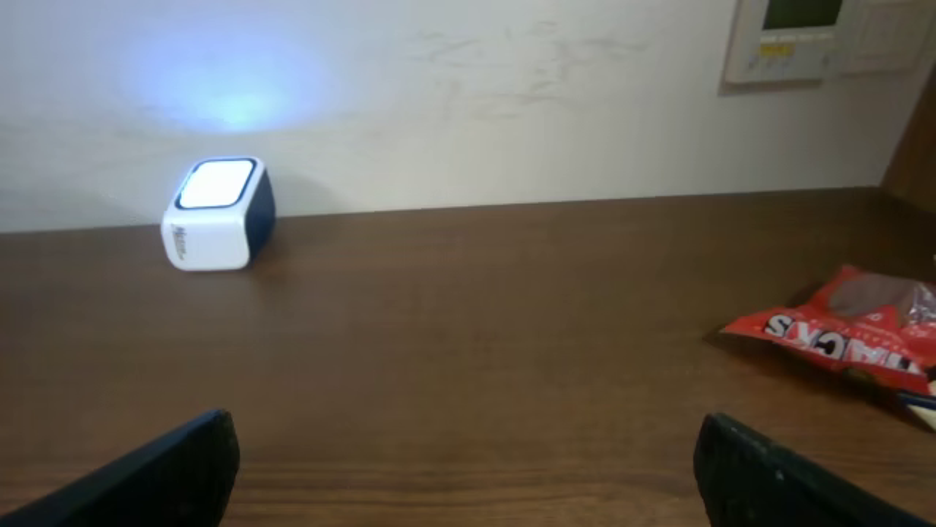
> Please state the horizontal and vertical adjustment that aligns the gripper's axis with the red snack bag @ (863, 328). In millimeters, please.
263 millimeters to the right, then 98 millimeters down.
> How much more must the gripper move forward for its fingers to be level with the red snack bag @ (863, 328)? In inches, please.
About 7.6 inches.
